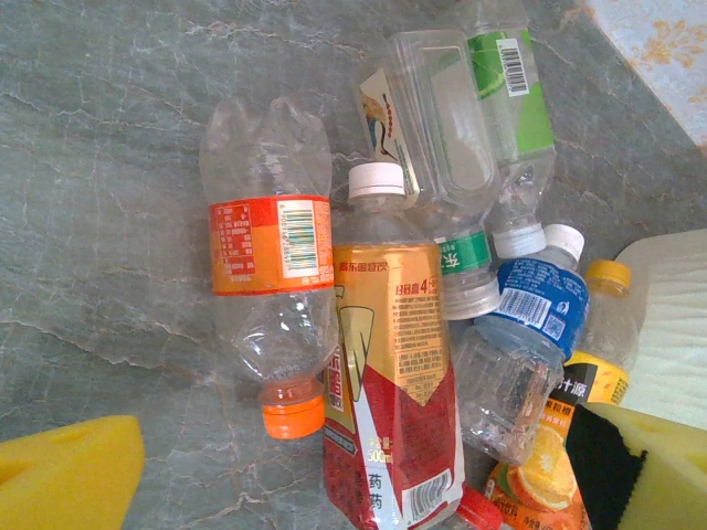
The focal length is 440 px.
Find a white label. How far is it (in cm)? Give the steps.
Pixel: (516, 82)
Edge pixels: (506, 38), (519, 95)
Span in the image = sqrt((519 - 506)^2 + (95 - 38)^2) = 58 px
Actual span: about 3.4 cm
Depth = focal length * actual span / span in the image = 440 * 3.4 / 58 = 25.8 cm
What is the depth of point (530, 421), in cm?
24.8
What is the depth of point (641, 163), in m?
0.425
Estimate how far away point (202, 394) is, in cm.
22.3
